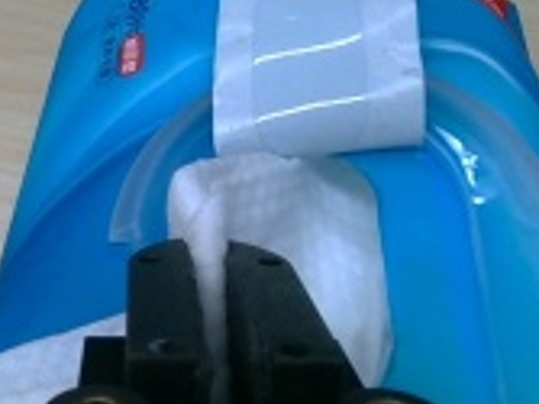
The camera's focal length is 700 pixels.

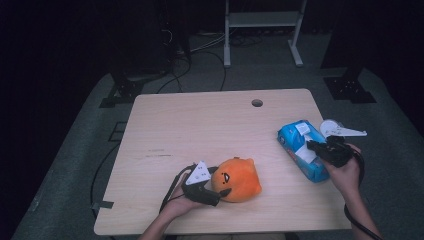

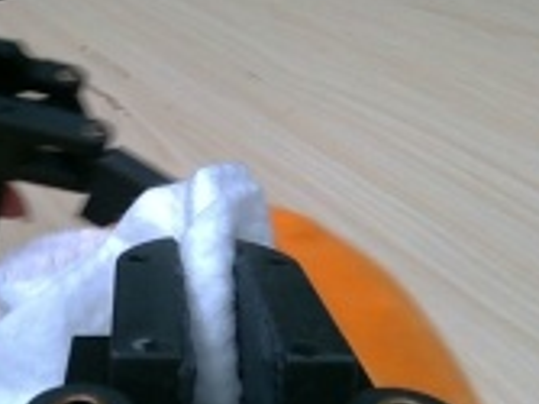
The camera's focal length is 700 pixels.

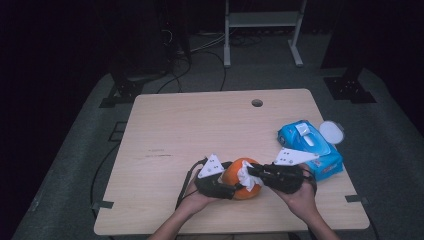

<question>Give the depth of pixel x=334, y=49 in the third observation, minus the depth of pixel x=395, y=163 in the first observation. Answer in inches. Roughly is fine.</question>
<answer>12</answer>
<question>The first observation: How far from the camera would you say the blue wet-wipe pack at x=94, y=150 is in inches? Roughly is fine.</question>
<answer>6</answer>
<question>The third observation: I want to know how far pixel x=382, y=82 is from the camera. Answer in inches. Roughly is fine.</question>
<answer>17</answer>
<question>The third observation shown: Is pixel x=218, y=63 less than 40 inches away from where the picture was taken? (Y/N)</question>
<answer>Y</answer>
